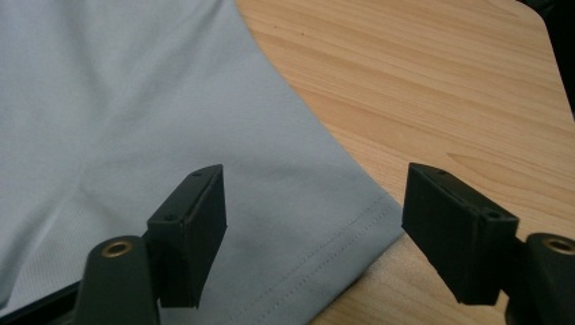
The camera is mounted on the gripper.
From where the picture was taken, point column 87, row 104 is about 5.5 inches away.
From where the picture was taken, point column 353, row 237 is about 5.0 inches away.
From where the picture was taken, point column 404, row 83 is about 7.2 inches away.
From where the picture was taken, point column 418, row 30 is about 8.4 inches away.
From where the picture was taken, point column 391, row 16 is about 8.5 inches away.
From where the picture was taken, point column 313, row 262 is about 4.7 inches away.
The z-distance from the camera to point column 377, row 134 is 6.2 inches.
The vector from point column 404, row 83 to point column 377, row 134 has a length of 1.9 inches.
